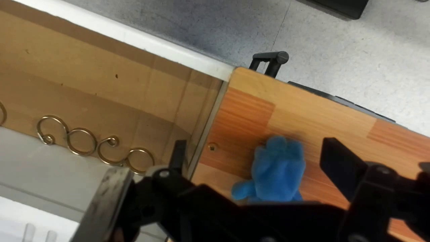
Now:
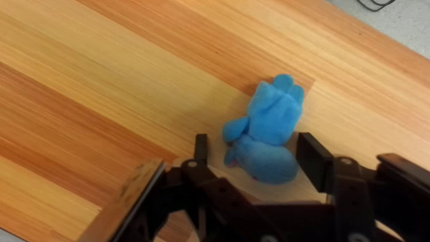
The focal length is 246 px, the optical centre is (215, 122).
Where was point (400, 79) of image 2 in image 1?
out of view
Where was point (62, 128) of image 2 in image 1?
out of view
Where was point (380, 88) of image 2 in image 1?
out of view
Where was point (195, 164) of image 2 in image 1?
on the gripper
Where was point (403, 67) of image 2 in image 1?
out of view
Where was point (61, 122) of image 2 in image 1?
out of view
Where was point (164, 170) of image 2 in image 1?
on the gripper
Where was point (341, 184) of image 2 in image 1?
on the gripper
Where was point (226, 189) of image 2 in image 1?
on the gripper
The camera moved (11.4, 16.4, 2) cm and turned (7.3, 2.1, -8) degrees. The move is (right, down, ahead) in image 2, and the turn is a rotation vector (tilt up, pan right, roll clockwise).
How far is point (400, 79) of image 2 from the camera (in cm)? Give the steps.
In image 1: out of view, so can't triangulate
Depth ~ 16.4 cm
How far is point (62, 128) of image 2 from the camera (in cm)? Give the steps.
In image 1: out of view, so can't triangulate
Depth ~ 17.2 cm
